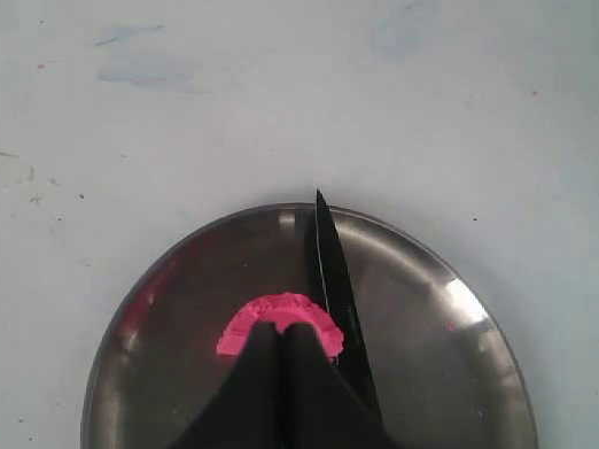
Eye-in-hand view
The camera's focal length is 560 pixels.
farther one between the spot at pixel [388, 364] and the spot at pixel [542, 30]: spot at pixel [542, 30]
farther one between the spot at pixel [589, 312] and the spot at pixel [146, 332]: spot at pixel [589, 312]
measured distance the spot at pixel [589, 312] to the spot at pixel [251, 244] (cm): 25
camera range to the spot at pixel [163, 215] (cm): 36
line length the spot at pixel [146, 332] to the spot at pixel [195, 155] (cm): 13
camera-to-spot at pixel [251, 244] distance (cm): 37
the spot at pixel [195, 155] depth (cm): 39
